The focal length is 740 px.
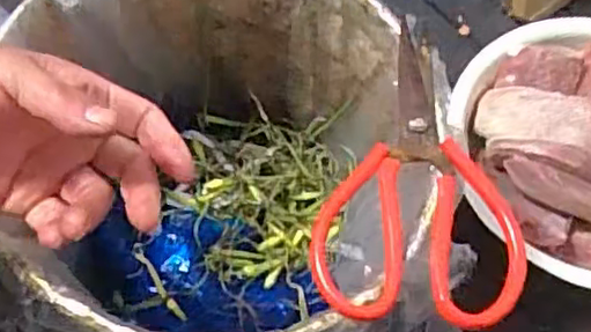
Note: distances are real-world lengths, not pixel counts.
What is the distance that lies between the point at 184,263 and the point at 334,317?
18.8 cm

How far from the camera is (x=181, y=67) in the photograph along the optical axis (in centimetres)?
66.0

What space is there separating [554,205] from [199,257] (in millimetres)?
366

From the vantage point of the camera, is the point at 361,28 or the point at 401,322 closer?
the point at 401,322

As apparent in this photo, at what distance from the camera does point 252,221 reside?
2.119ft

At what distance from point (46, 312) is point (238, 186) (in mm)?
266

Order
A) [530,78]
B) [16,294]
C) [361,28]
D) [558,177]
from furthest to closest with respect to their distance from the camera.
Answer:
[530,78], [558,177], [361,28], [16,294]

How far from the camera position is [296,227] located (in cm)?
66.2

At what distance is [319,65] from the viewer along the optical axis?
63.8cm

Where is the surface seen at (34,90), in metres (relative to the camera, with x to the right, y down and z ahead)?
(-0.114, -0.033, 0.318)

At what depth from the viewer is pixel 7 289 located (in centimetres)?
44.9

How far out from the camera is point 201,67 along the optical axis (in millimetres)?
663

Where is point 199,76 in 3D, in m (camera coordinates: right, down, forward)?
(-0.088, -0.081, 0.670)

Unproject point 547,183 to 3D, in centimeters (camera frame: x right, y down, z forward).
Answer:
(24.4, 1.6, 72.6)

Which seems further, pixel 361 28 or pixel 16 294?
pixel 361 28

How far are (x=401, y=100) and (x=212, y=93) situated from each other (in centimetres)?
24.1

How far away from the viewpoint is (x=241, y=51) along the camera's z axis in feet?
2.123

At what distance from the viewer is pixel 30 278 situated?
422 millimetres

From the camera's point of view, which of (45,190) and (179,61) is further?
(179,61)

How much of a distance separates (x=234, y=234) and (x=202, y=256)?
0.048 meters

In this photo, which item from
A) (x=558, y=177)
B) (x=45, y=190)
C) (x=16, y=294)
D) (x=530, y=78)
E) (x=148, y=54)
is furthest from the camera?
(x=530, y=78)

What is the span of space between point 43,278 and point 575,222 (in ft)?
1.740

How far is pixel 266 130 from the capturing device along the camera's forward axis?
708 millimetres
